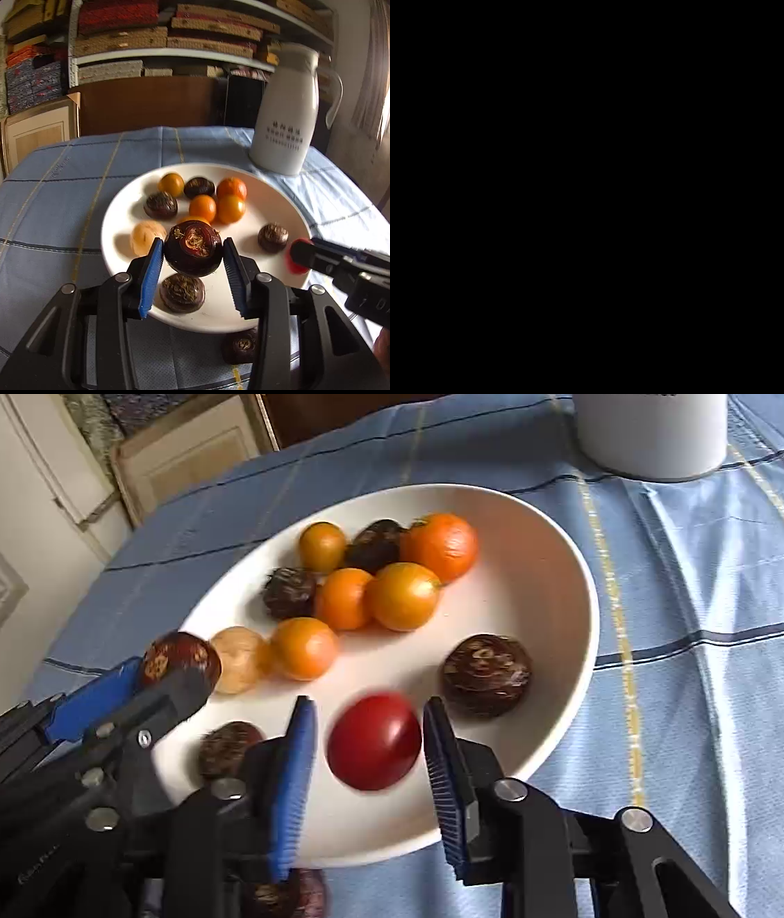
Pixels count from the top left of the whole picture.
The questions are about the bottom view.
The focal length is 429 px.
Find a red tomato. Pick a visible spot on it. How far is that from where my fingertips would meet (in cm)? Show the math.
Where the fingertips would meet: at (373, 718), depth ≈ 12.9 cm
Red tomato: at (373, 740), depth ≈ 11.9 cm
Ahead = object depth - fingertip depth = 11.9 - 12.9 = -1.0 cm
Right of the fingertips ≈ 0.0 cm
Down from the fingertips ≈ 0.3 cm
Total distance = √(ahead² + right² + down²) = √((-1.0)² + 0.0² + 0.3²) = 1.0 cm
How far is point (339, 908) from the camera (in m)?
0.15
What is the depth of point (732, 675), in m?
0.15
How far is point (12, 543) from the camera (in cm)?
96.7
